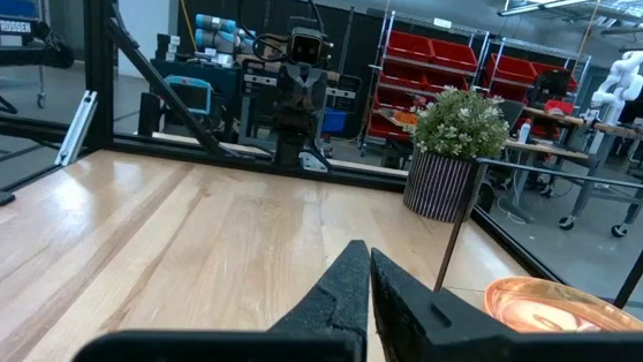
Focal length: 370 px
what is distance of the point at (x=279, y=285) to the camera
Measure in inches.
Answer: The point at (x=279, y=285) lies at roughly 15.9 inches from the camera.
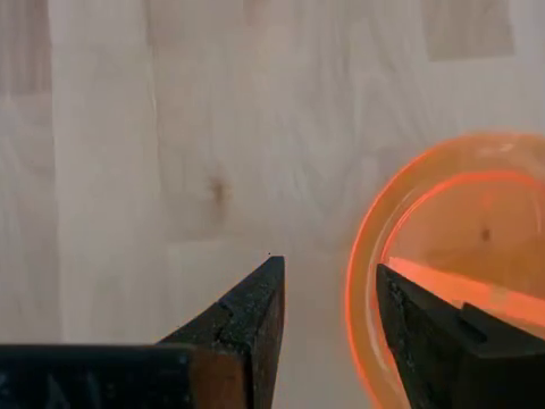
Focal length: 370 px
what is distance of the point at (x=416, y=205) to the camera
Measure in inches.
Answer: The point at (x=416, y=205) lies at roughly 6.9 inches from the camera.
